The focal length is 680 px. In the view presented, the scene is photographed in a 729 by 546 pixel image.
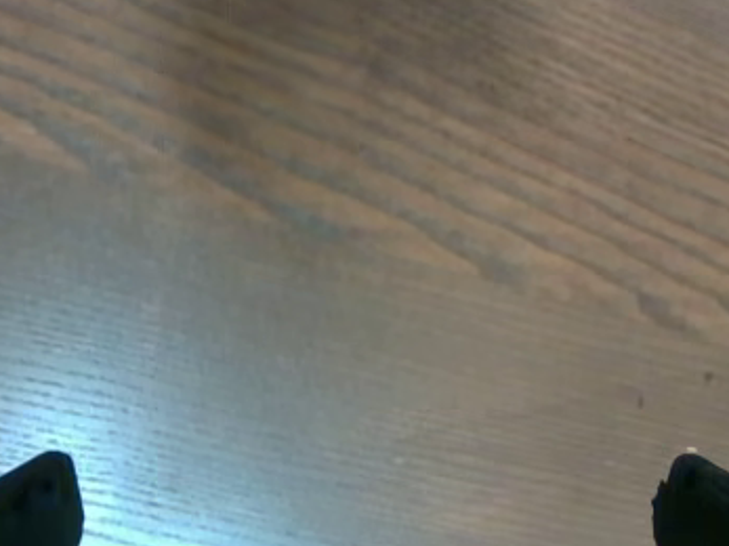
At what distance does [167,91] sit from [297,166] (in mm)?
57

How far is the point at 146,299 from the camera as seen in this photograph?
26.0 centimetres

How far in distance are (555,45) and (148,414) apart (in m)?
0.23

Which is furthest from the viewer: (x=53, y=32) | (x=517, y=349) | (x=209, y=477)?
(x=517, y=349)

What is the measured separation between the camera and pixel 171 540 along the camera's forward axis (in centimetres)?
27.0

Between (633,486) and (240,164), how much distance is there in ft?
0.76

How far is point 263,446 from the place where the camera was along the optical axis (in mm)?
276

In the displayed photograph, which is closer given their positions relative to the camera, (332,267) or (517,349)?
(332,267)

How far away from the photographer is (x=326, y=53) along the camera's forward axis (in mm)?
270

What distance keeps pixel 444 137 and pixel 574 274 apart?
0.279 feet

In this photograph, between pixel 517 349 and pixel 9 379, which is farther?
pixel 517 349

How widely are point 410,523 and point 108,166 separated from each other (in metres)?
0.19

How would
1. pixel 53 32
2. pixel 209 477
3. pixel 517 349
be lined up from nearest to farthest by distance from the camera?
pixel 53 32 < pixel 209 477 < pixel 517 349

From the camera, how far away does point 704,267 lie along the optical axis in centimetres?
32.0

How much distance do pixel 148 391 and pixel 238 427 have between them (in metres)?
0.04

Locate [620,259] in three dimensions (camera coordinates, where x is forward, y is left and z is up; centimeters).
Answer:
(30.9, -11.6, 0.6)

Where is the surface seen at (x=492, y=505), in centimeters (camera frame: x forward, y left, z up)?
(30.3, -5.6, -10.2)

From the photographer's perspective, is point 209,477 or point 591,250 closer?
point 209,477

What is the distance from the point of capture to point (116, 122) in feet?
0.83

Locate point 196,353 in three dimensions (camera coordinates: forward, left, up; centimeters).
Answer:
(26.7, 6.6, -3.1)

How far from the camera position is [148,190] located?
0.845 feet

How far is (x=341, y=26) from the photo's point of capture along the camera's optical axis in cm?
27.0

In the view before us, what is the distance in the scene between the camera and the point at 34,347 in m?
0.25
